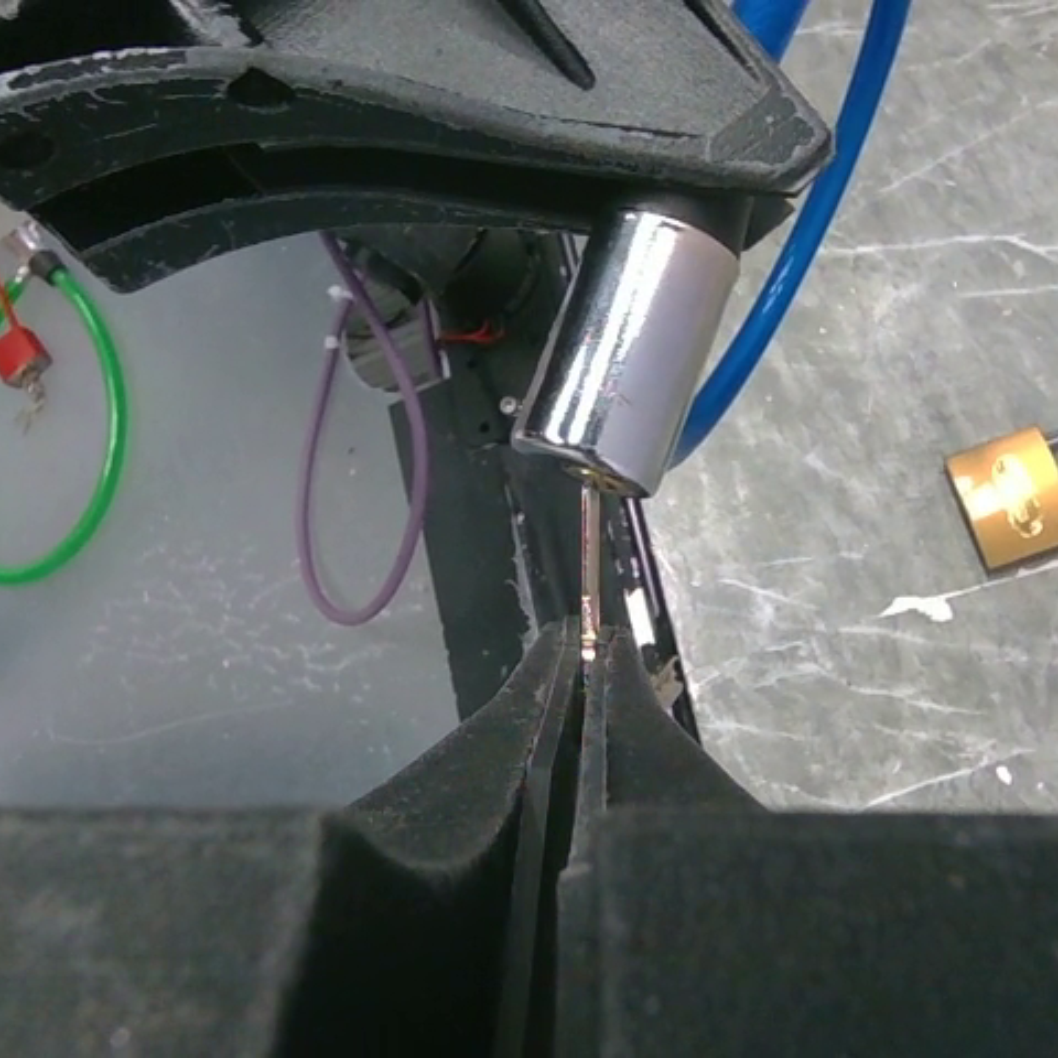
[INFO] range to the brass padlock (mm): 434
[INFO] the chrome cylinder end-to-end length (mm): 41
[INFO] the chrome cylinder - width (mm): 23
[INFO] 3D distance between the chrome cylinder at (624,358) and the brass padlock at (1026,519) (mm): 344
